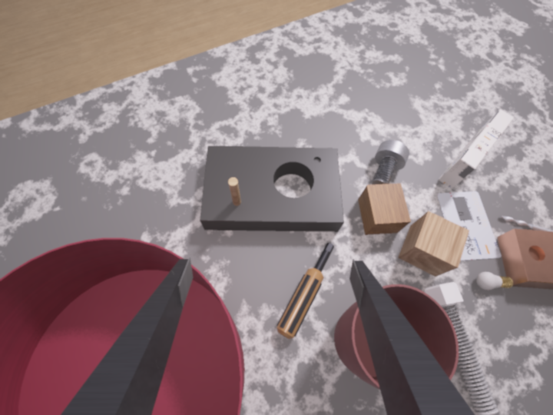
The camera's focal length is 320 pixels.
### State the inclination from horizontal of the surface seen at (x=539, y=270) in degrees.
about 0°

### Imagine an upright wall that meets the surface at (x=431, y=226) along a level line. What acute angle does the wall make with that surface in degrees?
about 90°

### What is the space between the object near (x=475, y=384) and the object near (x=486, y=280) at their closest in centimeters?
about 3.0 centimetres

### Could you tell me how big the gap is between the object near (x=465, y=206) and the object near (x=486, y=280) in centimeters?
about 1.8 centimetres

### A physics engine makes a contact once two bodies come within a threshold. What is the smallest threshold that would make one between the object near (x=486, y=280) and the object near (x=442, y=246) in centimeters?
about 3.8 centimetres

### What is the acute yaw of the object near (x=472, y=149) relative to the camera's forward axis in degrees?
about 38°

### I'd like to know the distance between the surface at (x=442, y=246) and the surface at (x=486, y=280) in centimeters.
about 6.9 centimetres

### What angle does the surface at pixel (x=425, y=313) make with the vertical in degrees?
about 2°

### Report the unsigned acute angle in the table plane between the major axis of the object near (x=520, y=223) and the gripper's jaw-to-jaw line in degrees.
about 19°

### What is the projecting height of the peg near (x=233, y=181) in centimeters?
about 4.8 centimetres

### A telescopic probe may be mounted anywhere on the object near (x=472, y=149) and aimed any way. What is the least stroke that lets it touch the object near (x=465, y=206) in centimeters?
about 0.5 centimetres

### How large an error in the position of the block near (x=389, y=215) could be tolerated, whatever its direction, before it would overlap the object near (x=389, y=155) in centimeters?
about 0.3 centimetres

